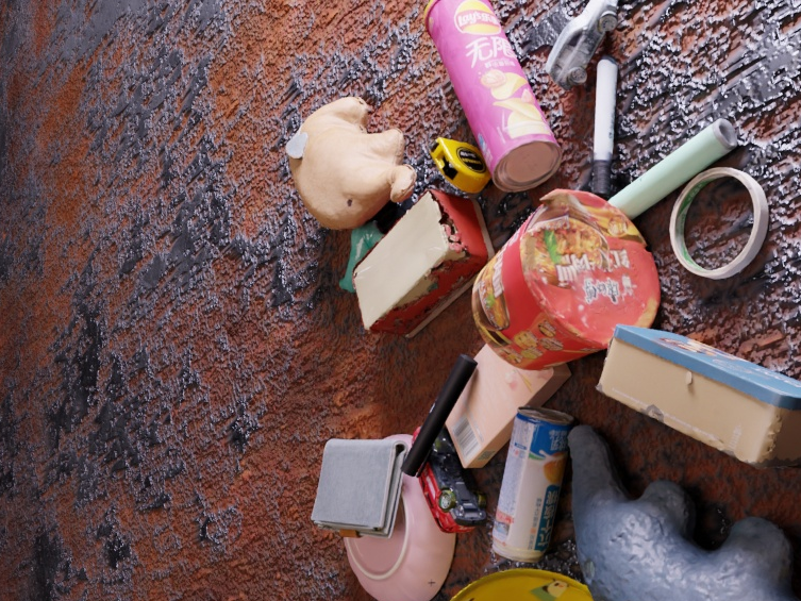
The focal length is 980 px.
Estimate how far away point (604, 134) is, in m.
0.843
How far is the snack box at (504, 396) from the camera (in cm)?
94.6
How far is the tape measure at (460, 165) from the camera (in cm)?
97.8
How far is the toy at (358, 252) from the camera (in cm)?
112.9
